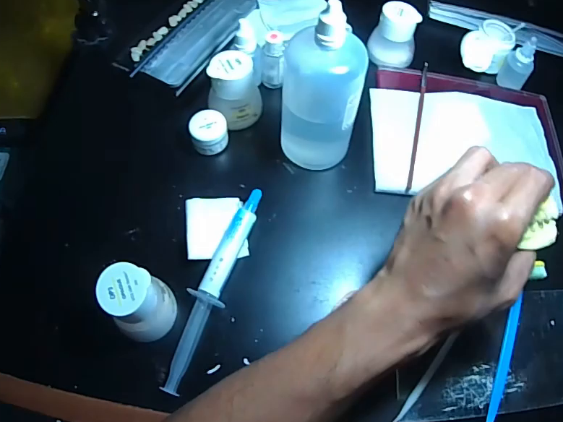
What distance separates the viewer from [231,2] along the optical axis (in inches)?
17.64

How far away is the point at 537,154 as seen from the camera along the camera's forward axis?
386 millimetres

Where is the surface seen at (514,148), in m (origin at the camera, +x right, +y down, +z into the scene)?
(0.226, -0.064, 0.387)

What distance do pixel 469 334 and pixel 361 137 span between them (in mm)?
196

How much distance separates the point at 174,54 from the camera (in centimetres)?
41.0

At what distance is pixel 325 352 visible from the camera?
24.4cm

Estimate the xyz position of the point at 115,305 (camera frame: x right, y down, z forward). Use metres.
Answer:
(-0.108, 0.060, 0.270)

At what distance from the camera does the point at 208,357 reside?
31.5 cm

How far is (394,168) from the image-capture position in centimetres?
37.6

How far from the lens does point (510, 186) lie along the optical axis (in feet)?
0.77

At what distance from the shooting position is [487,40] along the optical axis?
40.4cm

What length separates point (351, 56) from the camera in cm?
29.6

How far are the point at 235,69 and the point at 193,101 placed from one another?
0.09 metres

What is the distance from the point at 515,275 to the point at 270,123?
254mm

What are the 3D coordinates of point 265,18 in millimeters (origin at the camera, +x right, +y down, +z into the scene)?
(-21, -215, 464)
